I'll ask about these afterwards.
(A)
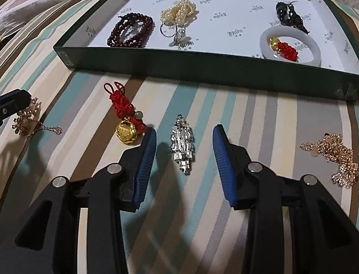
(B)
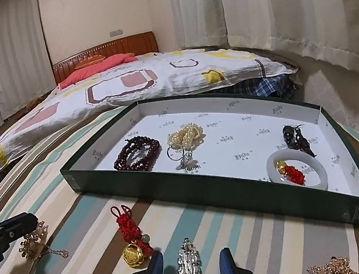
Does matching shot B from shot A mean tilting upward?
yes
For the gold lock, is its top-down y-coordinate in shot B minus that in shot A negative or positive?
positive
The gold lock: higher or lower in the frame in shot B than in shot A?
lower
